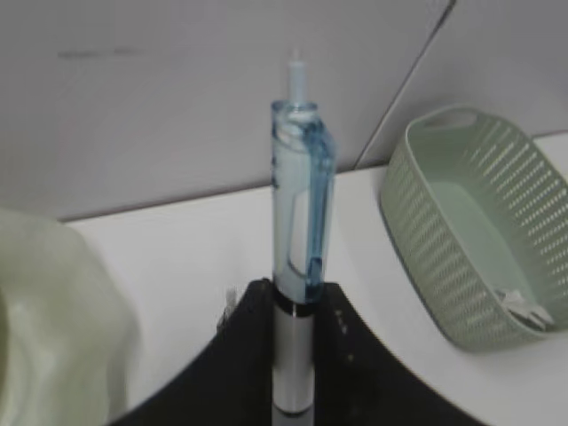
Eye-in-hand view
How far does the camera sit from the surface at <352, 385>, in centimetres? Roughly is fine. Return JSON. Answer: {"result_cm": 7}
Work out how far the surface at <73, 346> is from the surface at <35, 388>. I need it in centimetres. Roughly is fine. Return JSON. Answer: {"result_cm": 3}
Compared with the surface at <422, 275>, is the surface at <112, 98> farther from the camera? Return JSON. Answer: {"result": false}
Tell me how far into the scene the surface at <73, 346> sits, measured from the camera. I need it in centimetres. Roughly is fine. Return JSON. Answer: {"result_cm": 30}
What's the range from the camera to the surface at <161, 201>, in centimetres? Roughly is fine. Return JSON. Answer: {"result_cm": 40}
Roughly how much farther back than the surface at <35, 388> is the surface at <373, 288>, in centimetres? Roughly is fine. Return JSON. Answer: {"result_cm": 11}
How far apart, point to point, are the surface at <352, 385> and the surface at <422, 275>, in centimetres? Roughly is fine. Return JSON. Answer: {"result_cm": 34}
